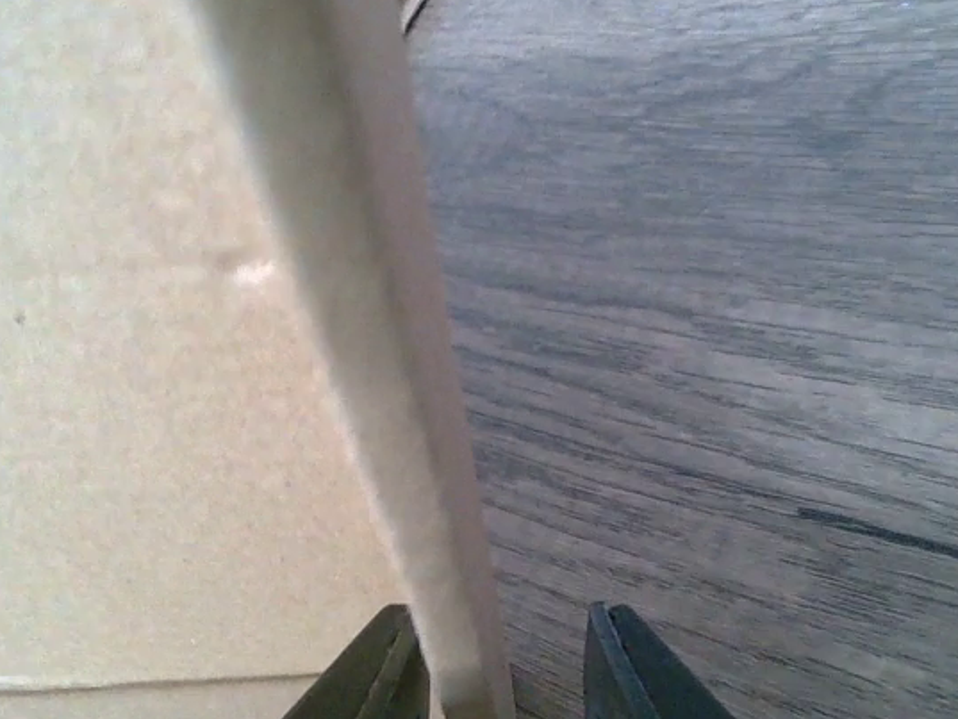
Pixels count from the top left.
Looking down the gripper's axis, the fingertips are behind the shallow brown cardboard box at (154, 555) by 0.7 centimetres.
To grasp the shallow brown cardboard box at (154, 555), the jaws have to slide left.
